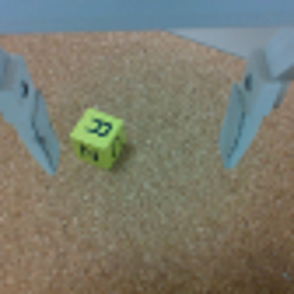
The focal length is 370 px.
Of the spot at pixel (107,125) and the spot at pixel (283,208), the spot at pixel (107,125) is higher.
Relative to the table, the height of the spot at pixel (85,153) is 1.6 centimeters.
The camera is 28.9 centimeters above the table.
